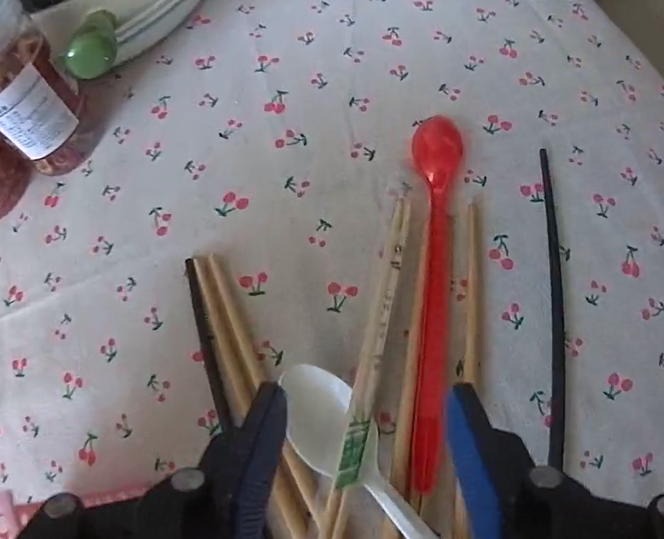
How far is it from the lone black chopstick near (555, 301) over to the red spoon near (433, 264)? No need to be exact. Reply in plain English.
roughly 0.06 meters
The white spoon near (323, 408) nearer to the lens than point (51, 530)? Answer yes or no.
No.
Tell me whether point (218, 87) is closer to the camera than point (436, 300). Answer yes or no.
No.
From where this photo was taken, how far away is the red spoon near (433, 264)? No need to be exact. Reply in plain English.
Its depth is about 0.20 meters.
Need the closer of point (166, 535) and the lone black chopstick near (555, 301) to the camera. Reply in plain English.
Looks like point (166, 535).
Distance of point (34, 265) from camera < 0.12 meters? Answer yes or no.
No.
